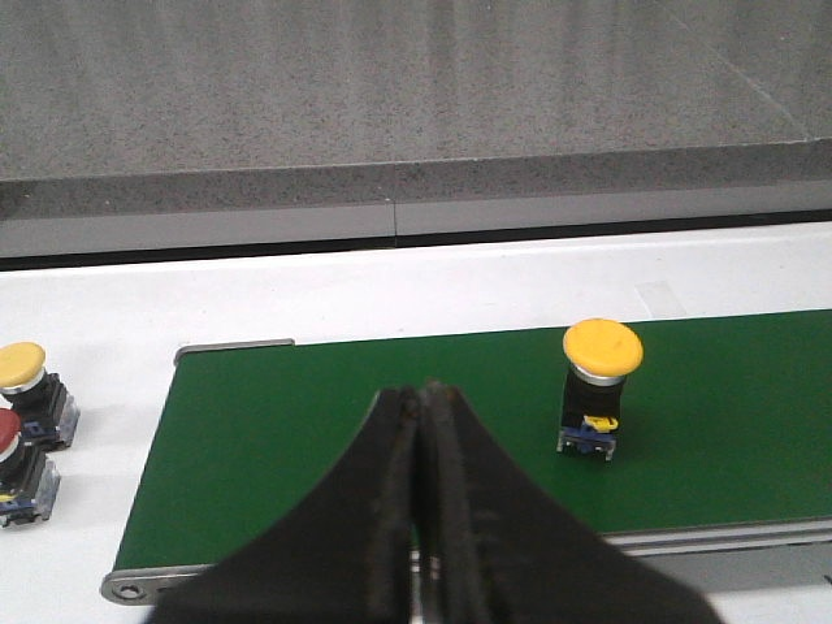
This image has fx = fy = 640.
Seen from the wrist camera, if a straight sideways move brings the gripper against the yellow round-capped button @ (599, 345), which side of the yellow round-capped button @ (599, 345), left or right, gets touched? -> Left.
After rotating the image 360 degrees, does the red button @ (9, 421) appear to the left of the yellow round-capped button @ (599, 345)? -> Yes.
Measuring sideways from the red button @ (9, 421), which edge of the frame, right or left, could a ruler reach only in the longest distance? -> Right.
